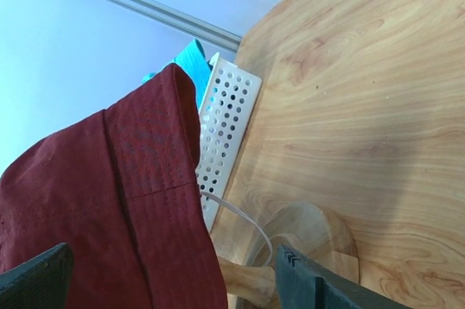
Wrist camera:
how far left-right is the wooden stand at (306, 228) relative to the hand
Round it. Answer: 4 in right
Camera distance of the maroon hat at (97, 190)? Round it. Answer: 8 in
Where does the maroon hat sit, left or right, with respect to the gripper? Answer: left
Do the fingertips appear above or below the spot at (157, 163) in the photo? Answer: below
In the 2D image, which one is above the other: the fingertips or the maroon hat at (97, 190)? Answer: the maroon hat at (97, 190)
